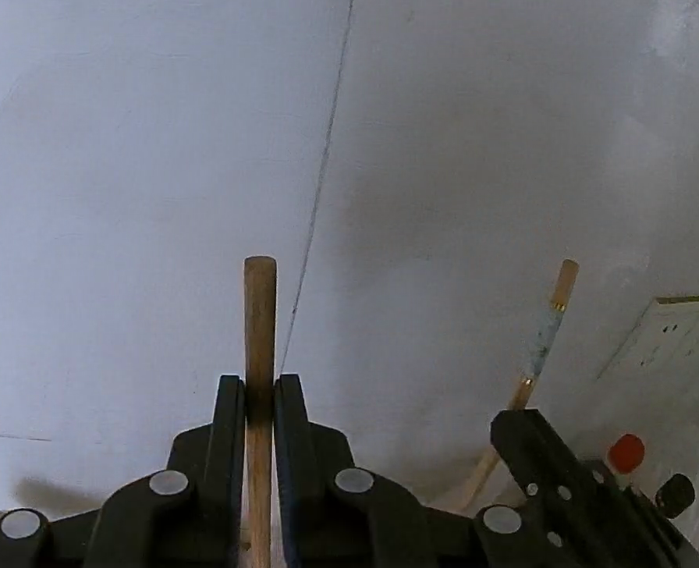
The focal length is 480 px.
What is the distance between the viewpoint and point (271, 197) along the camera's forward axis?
0.529 ft

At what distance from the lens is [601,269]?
0.792ft

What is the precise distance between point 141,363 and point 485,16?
198 mm

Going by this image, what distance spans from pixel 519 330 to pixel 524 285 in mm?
34

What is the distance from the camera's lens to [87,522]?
6.3cm

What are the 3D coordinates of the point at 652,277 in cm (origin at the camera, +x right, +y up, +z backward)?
(20.0, 0.2, -26.6)

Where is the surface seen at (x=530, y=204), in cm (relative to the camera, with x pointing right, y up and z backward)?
(8.1, 3.3, -19.6)

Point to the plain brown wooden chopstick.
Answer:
(260, 311)

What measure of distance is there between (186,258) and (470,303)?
13.4 centimetres

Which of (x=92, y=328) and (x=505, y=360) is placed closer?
(x=92, y=328)

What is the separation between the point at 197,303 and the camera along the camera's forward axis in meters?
0.183

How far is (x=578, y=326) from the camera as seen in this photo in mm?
270

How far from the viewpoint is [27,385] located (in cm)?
18.8

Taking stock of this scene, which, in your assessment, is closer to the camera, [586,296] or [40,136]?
[40,136]

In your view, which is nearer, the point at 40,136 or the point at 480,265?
the point at 40,136

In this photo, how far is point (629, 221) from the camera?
0.225m

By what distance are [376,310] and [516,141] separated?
9.4cm

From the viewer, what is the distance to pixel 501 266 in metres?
0.216
